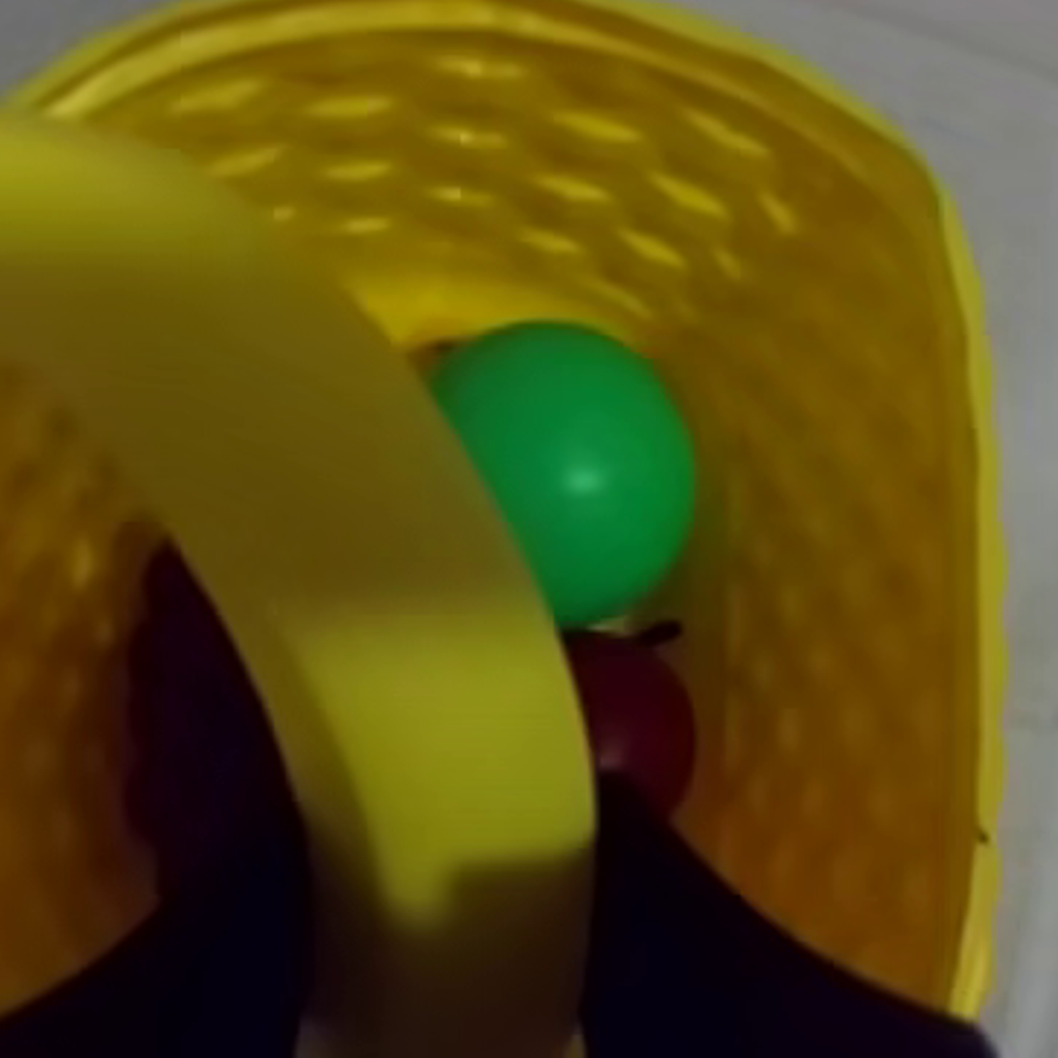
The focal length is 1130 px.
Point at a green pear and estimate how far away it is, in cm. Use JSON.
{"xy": [572, 464], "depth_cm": 25.3}
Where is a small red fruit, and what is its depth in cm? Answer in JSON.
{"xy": [636, 715], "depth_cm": 24.6}
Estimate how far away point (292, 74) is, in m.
0.247
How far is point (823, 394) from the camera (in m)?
0.244
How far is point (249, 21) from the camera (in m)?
0.232
